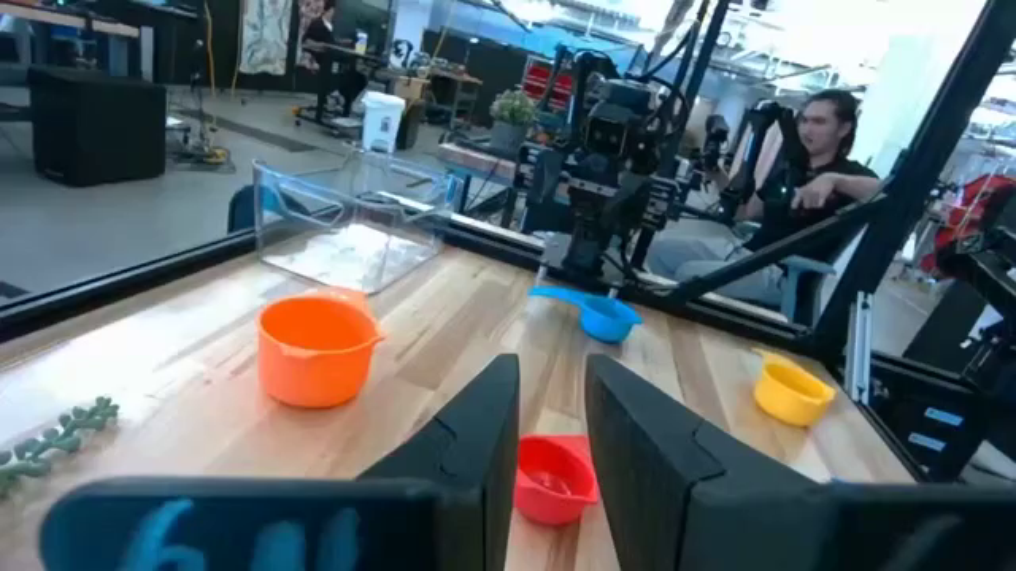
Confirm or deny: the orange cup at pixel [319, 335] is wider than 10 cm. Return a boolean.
false
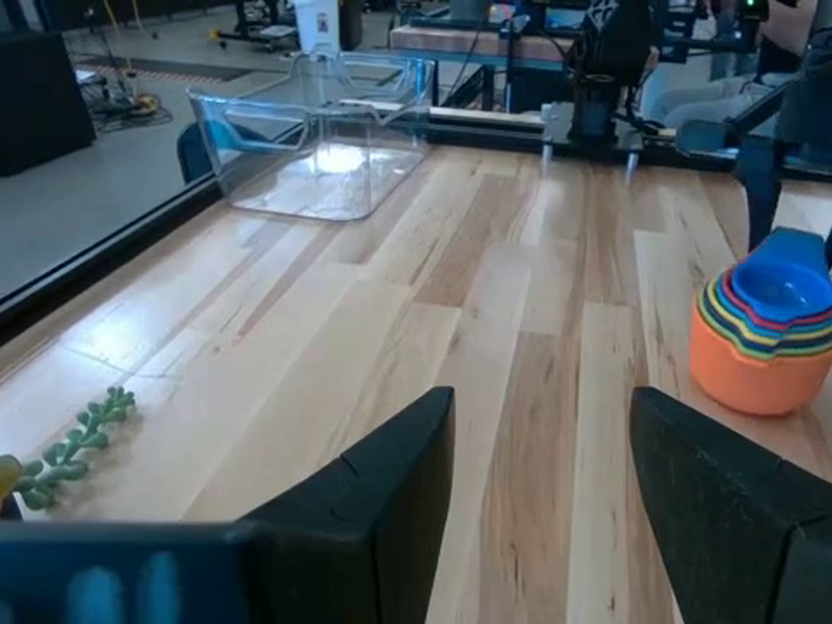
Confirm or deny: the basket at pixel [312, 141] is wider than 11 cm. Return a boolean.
true
